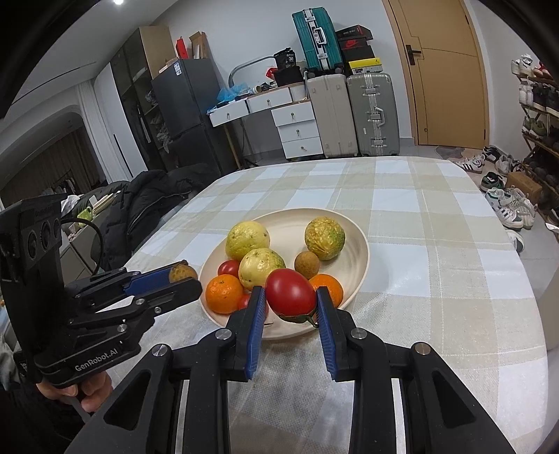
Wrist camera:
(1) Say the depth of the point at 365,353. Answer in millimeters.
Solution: ~66 millimeters.
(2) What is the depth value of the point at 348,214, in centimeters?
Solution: ~32.0 centimeters.
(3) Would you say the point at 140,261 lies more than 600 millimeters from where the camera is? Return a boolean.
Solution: False
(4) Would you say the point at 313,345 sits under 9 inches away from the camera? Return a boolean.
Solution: True
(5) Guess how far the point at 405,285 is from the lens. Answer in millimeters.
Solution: ~194 millimeters.
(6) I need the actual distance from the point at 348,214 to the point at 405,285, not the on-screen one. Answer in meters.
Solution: ~0.156 meters.
